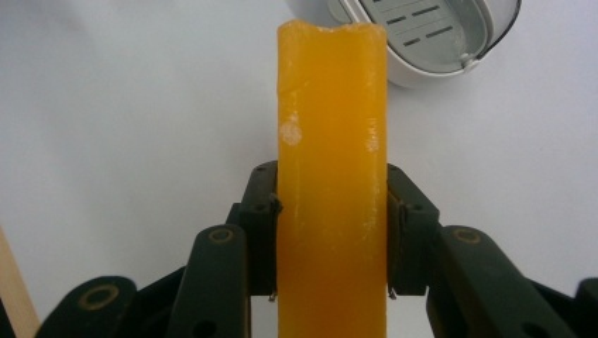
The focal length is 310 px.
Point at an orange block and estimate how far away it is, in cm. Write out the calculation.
Position in the image: (330, 241)
Edges: (278, 179), (385, 179)
Size in the image = 385 − 278 = 107 px
Physical size ≈ 2.8 cm
Depth = focal length × physical size ÷ size in the image = 310 × 2.8 ÷ 107 = 8.1 cm
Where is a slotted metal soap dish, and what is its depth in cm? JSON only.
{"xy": [444, 31], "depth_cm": 19.2}
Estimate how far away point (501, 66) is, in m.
0.222
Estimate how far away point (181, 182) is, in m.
0.205
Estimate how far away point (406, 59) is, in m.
0.177
